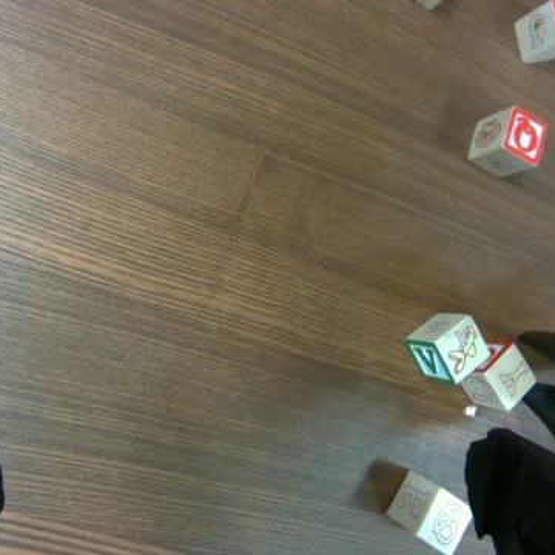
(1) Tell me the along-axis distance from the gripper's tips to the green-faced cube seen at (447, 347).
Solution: The approach depth from the fingertips to the green-faced cube seen at (447, 347) is about 16.8 cm.
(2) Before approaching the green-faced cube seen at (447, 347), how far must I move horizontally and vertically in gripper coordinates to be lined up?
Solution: In the tool frame, pointing the fingers straight at the green-faced cube seen at (447, 347) calls for a shift of 11.9 cm right and 8.8 cm down.
